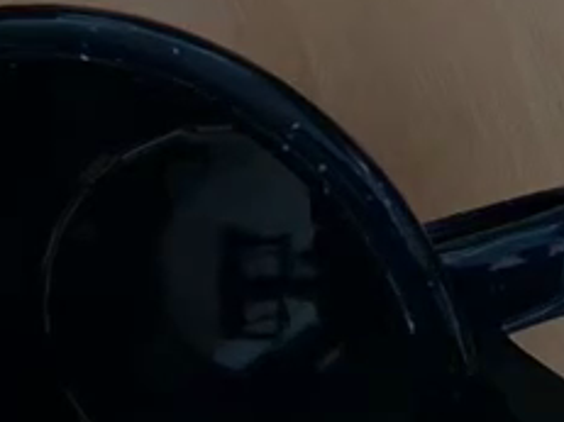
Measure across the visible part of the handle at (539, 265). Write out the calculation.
True size ≈ 1.8 cm
Endpoints: (519, 198), (555, 316)
Size in pixels = sqrt((555 - 519)^2 + (316 - 198)^2) = 123 px
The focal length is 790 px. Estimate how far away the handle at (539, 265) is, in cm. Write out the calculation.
Depth = focal length * true size / size in pixels = 790 * 1.8 / 123 = 11.6 cm
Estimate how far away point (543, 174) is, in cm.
18.3
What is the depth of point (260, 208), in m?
0.148
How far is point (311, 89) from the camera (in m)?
0.182
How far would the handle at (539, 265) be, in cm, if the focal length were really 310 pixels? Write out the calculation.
Depth = focal length * true size / size in pixels = 310 * 1.8 / 123 = 4.5 cm
